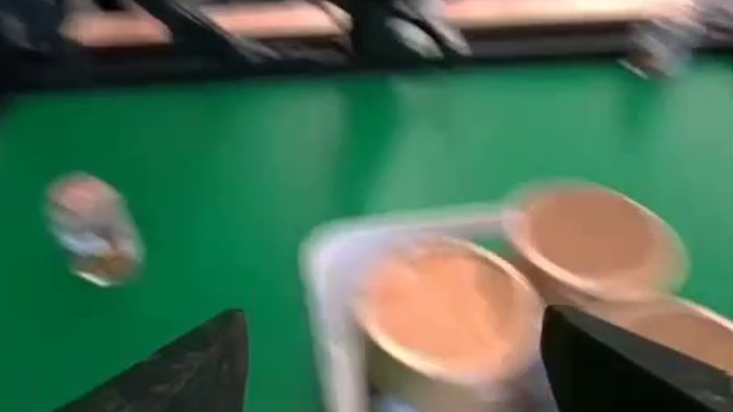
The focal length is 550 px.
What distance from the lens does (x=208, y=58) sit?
545 mm

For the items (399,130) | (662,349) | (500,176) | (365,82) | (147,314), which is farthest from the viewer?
(365,82)

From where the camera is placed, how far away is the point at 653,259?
0.665 feet

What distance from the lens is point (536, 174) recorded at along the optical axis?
43.2 centimetres

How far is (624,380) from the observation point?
0.265 feet

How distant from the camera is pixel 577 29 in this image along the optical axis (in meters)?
0.63

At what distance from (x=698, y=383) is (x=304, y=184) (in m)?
0.36

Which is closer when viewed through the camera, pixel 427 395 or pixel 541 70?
pixel 427 395

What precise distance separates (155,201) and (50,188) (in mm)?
88

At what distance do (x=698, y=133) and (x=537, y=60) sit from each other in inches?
6.55

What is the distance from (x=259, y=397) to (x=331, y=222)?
14.2 centimetres

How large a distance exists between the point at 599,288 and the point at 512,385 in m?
0.04

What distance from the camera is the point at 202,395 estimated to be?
7.8 cm

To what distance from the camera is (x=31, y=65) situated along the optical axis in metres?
0.52

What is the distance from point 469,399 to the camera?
171 mm

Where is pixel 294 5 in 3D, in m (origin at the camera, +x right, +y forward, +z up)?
(-0.089, 0.682, 0.242)

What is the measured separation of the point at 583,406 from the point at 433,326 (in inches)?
3.53

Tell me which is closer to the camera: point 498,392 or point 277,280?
point 498,392

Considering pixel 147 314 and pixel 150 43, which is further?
pixel 150 43

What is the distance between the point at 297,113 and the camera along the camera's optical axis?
498 millimetres

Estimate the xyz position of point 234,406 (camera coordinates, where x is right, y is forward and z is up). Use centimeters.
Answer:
(-2.4, 9.5, -3.6)

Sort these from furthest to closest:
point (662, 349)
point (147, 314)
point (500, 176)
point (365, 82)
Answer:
point (365, 82), point (500, 176), point (147, 314), point (662, 349)

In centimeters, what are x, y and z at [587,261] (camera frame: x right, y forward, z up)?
(7.9, 20.4, -2.0)
